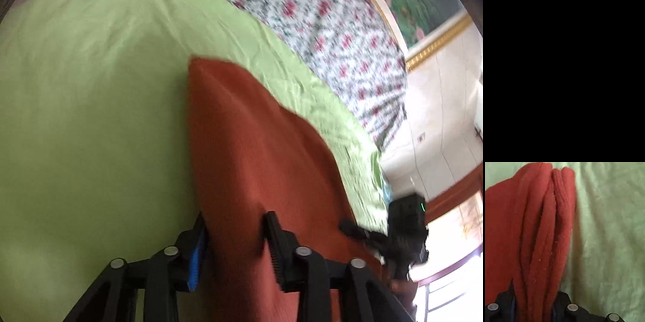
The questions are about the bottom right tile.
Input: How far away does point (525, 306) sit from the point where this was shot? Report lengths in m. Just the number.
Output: 0.091
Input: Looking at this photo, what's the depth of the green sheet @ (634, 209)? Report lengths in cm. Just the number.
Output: 10.5
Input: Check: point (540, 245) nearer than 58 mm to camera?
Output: No
